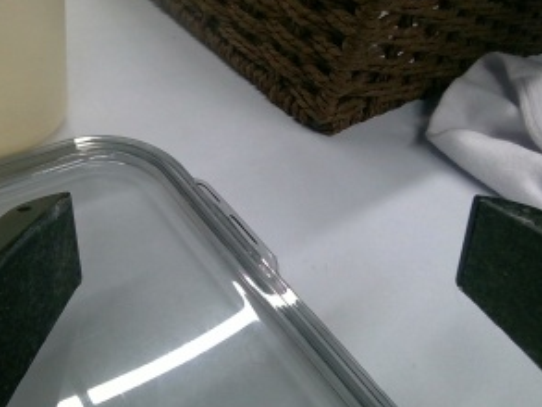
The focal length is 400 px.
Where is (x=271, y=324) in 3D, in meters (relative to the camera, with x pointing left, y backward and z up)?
(0.000, -0.112, -0.034)

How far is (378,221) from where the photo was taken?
15.3 centimetres

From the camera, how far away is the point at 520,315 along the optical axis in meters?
0.074

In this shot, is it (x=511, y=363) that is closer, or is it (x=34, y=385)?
(x=34, y=385)

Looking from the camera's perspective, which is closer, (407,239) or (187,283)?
(187,283)

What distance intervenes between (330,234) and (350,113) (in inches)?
2.55

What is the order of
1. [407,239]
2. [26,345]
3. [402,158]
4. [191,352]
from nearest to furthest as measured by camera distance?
1. [26,345]
2. [191,352]
3. [407,239]
4. [402,158]

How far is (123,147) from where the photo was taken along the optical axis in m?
0.140

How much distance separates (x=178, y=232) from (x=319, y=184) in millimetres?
61

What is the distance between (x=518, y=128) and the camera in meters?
0.201

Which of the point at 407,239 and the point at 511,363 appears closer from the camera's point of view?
the point at 511,363

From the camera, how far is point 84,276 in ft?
0.347

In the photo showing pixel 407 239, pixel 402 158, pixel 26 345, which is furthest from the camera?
pixel 402 158

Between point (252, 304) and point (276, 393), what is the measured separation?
0.024 meters

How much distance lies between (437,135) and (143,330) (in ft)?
0.508

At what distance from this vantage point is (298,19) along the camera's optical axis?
0.161 meters

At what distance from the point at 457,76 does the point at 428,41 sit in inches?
2.35

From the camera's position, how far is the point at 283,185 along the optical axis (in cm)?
15.3

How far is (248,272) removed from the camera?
0.398 feet

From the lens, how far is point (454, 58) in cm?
21.9

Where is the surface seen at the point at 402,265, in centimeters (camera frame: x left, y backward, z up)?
(-4.4, -14.1, -2.1)

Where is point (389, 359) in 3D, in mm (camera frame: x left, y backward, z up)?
(-33, -116, -44)

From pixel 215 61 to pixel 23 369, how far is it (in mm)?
170
